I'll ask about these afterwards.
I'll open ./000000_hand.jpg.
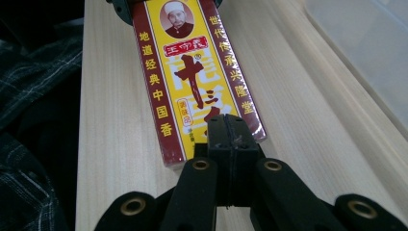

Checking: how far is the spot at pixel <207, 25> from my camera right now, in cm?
13.4 cm.

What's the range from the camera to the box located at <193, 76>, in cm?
12.4 cm.

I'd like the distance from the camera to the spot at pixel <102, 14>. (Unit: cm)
22.9 cm.

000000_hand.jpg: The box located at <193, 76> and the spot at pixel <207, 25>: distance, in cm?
3.7 cm.

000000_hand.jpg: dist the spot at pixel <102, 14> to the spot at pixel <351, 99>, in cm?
25.3 cm.

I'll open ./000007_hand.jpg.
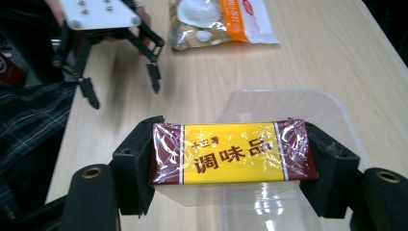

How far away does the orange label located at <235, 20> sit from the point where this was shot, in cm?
40.4 cm.

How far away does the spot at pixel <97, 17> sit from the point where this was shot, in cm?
20.9 cm.

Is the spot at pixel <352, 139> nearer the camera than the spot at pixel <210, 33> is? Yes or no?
Yes.

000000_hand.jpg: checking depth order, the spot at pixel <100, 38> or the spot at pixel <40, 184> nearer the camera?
The spot at pixel <40, 184>.

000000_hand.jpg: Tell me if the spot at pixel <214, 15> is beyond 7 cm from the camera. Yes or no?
Yes.

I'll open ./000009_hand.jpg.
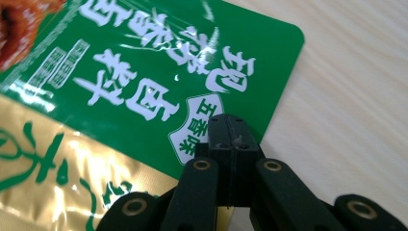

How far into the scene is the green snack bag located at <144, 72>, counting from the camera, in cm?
13.0 cm.

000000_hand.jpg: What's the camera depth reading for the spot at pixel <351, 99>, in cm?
15.0 cm.

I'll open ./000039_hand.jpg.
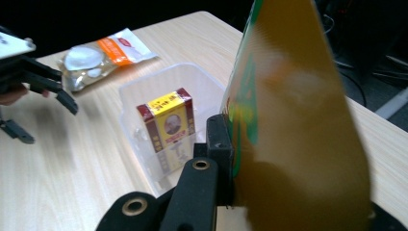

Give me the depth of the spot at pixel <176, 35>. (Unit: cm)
59.3 cm.

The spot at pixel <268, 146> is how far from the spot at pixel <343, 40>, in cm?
188.3 cm.

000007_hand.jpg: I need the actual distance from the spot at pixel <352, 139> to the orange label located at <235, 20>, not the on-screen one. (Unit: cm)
29.4 cm.

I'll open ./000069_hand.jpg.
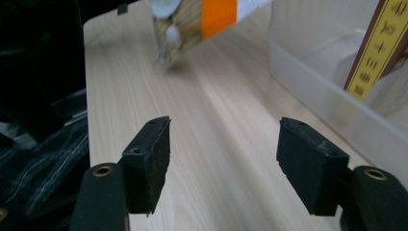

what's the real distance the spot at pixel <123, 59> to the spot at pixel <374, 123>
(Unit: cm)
31.2 cm.

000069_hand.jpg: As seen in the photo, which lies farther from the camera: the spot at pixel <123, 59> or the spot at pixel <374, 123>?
The spot at pixel <123, 59>.

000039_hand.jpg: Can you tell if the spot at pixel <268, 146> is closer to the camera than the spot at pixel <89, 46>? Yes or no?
Yes.

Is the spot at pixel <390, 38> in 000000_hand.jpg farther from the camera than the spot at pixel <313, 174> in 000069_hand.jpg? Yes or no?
Yes.

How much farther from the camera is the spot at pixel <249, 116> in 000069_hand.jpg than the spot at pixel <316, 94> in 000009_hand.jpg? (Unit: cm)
8.2 cm.

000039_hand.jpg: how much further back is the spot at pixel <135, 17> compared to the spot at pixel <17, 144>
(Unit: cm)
41.3 cm.

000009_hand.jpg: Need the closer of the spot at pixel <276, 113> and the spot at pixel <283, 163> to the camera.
The spot at pixel <283, 163>.

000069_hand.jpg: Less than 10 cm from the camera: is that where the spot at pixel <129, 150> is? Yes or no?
Yes.

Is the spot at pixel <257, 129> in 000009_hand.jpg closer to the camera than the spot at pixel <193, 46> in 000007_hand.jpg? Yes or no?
Yes.

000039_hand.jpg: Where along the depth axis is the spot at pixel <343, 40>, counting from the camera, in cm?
154.2 cm.

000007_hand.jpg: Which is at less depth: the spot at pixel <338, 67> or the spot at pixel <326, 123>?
The spot at pixel <326, 123>.

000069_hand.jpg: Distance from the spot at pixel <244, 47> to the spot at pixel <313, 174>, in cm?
23.3 cm.

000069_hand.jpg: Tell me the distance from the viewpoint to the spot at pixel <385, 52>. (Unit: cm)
12.2 cm.

